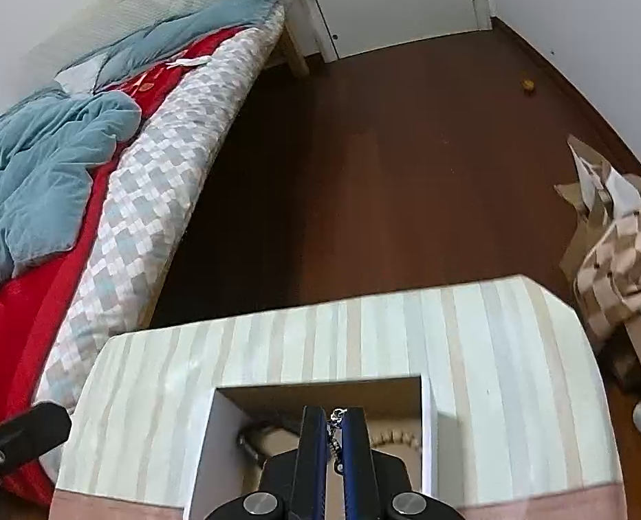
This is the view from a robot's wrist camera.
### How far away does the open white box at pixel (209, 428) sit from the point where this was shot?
31.3 cm

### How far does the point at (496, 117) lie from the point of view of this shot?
134.2 cm

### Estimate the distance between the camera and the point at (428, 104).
152.1 cm

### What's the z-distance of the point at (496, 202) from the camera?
107.7 cm

